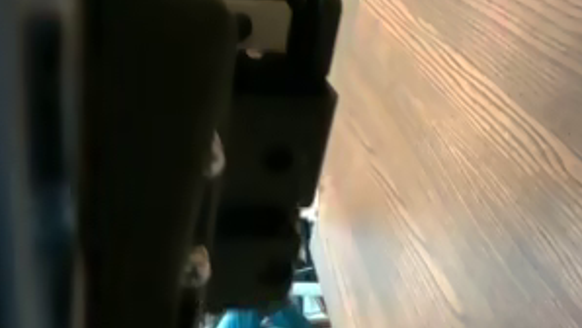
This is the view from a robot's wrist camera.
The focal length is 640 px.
> The spot at x=497, y=204 or the spot at x=444, y=227: which one is nearer the camera?
Closer: the spot at x=497, y=204
> The spot at x=405, y=73 is it farther from camera than the spot at x=321, y=122?
yep
> Could you work out the distance between the spot at x=282, y=100 and the spot at x=405, y=73?
~54 cm
> How far is the spot at x=282, y=100 from me, looking through this camera?
13 cm or so.
